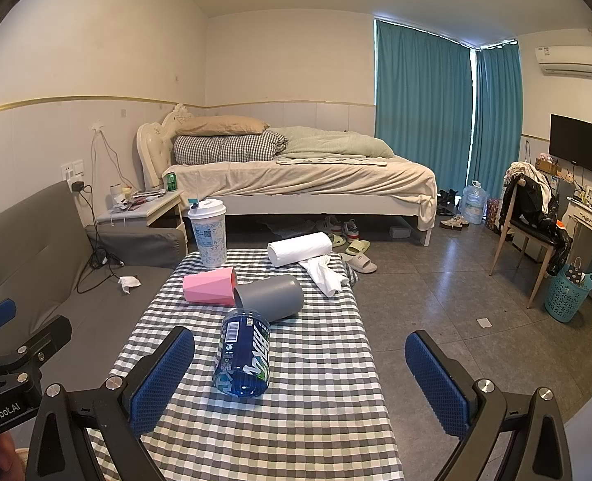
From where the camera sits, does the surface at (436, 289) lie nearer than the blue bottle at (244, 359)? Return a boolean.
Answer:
False
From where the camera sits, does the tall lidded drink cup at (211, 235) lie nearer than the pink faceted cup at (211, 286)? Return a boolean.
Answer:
False
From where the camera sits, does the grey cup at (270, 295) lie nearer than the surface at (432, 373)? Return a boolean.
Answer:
False
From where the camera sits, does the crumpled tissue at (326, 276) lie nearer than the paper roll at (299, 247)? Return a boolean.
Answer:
True
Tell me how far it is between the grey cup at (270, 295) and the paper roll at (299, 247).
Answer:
Approximately 20.6 cm.
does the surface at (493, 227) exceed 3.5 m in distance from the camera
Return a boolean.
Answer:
False
